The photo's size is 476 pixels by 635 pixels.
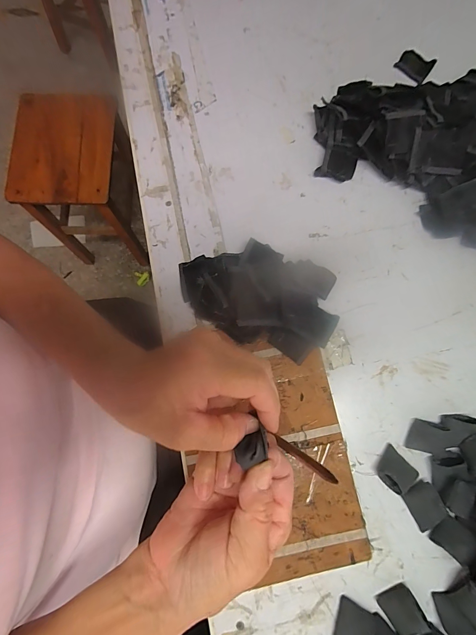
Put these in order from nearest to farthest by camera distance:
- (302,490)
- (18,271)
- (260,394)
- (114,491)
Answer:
(260,394) → (18,271) → (114,491) → (302,490)

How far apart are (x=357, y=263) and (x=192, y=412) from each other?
325 millimetres

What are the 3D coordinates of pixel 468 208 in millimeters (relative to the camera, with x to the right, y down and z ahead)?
(297, -141, 403)

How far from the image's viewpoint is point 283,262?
1.306 feet

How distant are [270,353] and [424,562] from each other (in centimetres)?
28.2

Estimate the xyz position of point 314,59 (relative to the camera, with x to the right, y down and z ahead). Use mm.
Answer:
(120, -402, 487)

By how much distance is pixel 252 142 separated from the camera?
0.446 metres

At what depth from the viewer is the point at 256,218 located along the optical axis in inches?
16.50

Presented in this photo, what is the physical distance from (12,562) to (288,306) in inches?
12.14

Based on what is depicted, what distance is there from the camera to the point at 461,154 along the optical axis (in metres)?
0.406

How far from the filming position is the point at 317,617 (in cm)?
32.7

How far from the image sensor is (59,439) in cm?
24.2

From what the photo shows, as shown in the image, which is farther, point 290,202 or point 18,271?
point 290,202

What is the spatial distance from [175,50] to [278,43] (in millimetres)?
163

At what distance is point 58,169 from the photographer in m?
0.789

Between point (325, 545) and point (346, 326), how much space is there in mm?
243

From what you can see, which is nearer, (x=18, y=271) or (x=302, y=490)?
(x=18, y=271)

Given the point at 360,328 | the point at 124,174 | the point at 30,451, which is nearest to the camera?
the point at 30,451

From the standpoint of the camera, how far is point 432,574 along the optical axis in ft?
1.115

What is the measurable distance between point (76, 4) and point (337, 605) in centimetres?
227.6

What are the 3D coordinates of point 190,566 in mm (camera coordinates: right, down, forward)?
(-27, 142, 178)

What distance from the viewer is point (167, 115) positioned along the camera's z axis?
1.513ft

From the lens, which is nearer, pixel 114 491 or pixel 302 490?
pixel 114 491
